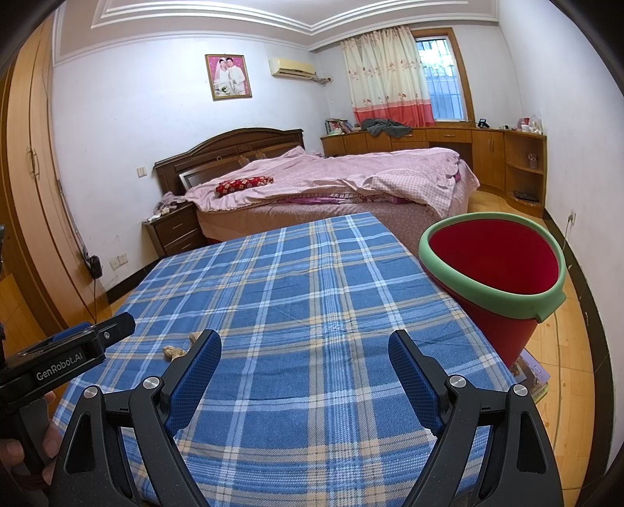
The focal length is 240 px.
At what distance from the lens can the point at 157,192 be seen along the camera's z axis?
1.855 metres

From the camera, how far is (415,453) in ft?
0.372

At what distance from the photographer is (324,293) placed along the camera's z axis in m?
0.303

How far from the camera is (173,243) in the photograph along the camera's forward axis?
5.799 ft

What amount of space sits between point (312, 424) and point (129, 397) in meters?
0.139

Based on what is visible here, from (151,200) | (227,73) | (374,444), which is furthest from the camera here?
(227,73)

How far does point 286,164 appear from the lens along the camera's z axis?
239.1 cm

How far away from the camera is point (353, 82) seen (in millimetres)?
2872

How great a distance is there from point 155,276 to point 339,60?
4.152 m

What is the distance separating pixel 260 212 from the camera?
134.1cm

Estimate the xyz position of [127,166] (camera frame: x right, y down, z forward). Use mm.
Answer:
(-1580, -884, 1553)

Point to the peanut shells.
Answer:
(174,352)

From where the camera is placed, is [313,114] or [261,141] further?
[313,114]

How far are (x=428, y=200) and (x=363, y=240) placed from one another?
515mm

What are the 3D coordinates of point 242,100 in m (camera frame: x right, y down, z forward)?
(-0.757, -1.978, 2.288)

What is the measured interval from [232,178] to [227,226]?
70.3 cm

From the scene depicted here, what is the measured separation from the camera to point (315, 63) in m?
2.933
